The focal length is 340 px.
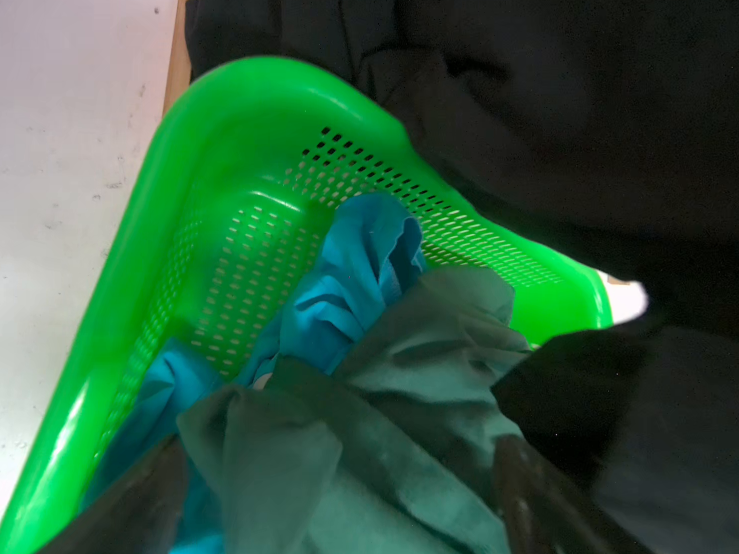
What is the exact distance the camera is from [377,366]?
0.169m

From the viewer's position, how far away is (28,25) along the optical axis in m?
0.159

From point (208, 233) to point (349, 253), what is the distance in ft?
0.305

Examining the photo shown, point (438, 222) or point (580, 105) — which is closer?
point (580, 105)

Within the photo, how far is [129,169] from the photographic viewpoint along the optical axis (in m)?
0.187

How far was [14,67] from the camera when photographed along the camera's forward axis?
0.156 meters

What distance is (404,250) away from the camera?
0.220m

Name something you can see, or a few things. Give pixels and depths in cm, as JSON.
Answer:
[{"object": "dark green t-shirt", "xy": [373, 410], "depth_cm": 15.3}, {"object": "turquoise t-shirt", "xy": [348, 285], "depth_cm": 20.2}, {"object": "green basket", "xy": [218, 140], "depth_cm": 14.3}]

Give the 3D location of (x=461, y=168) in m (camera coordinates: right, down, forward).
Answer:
(0.042, -0.048, 0.161)

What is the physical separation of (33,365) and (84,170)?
10.5cm

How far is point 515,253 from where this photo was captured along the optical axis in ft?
0.904

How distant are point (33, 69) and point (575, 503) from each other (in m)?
0.282

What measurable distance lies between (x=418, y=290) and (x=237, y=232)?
0.414 feet

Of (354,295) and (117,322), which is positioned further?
(354,295)

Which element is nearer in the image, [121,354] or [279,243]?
[121,354]

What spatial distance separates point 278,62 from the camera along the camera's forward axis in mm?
143

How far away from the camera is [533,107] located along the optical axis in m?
0.149

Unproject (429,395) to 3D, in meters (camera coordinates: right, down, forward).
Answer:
(0.028, 0.054, 0.171)
